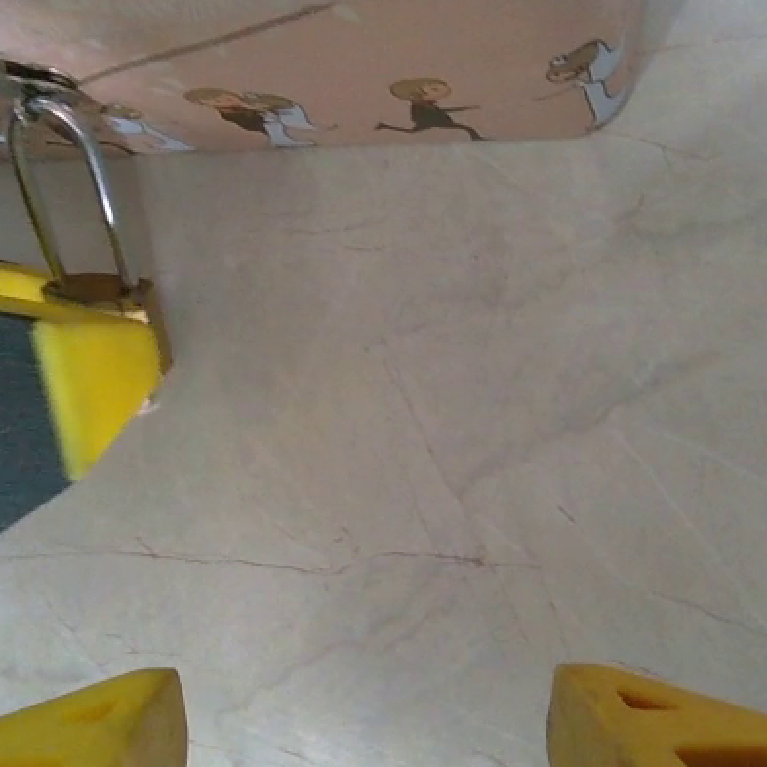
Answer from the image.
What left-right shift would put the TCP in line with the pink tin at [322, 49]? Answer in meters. Left 0.007 metres
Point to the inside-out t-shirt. I don't see any inside-out t-shirt in this image.
